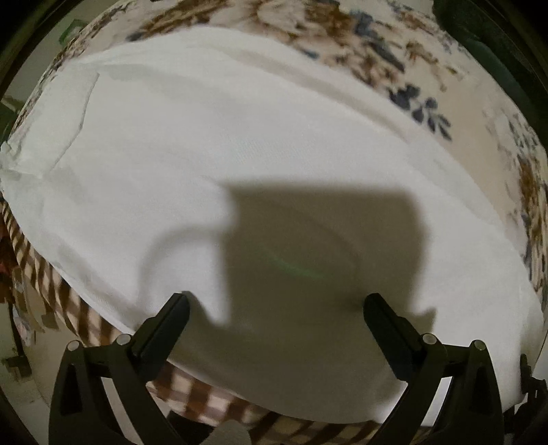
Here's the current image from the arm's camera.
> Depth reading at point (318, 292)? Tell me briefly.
Point (318, 292) has a depth from the camera of 11.4 centimeters.
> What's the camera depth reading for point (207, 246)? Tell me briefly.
From the viewpoint of this photo, point (207, 246) is 11.3 centimeters away.
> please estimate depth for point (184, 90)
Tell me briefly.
Measured from the camera, point (184, 90) is 12.3 centimeters away.
